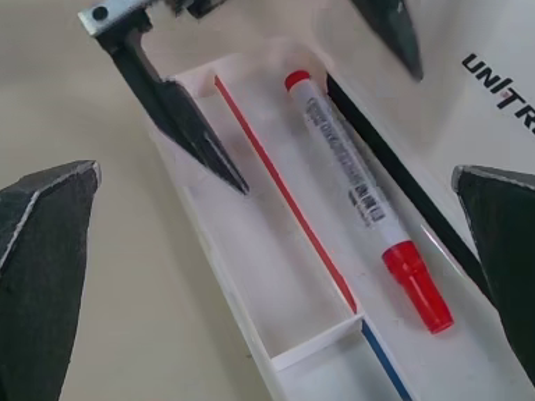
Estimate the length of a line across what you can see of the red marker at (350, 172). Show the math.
Actual size ≈ 12.7 cm
Edge pixels: (291, 73), (444, 329)
Size in pixels = √((444 - 291)² + (329 - 73)²) = 298 px
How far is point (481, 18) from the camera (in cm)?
20.3
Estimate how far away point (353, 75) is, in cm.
25.5
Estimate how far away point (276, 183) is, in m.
0.230
